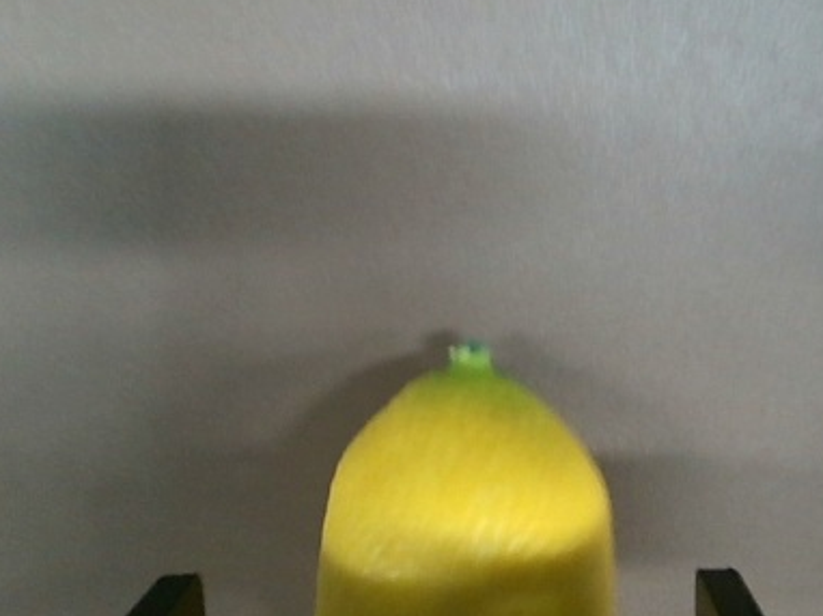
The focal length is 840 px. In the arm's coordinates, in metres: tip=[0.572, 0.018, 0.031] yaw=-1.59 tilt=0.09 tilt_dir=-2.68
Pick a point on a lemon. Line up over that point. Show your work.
Lemon: at (466, 593)
Spot straight below the gripper: (452, 582)
Gap right in the picture: about 0.003 m
Gap up in the picture: about 0.010 m
Picture right, in the arm's axes = (cos(yaw), sin(yaw)) = (cos(-1.59), sin(-1.59)) = (-0.019, -1.000)
Picture up, in the arm's axes = (-sin(yaw), cos(yaw)) = (1.000, -0.019)
Move = gap right * picture right + gap up * picture up = 0.003 * (-0.019, -1.000) + 0.010 * (1.000, -0.019) = (0.010, -0.003) m
Goal = tip + move = (0.572, 0.018) + (0.010, -0.003) = (0.582, 0.015) m
Length of the move = sqrt(0.010^2 + (-0.003)^2) = 0.010 m
Lined up to begin with (within 0.02 m)? 0.010 < 0.02, so yes
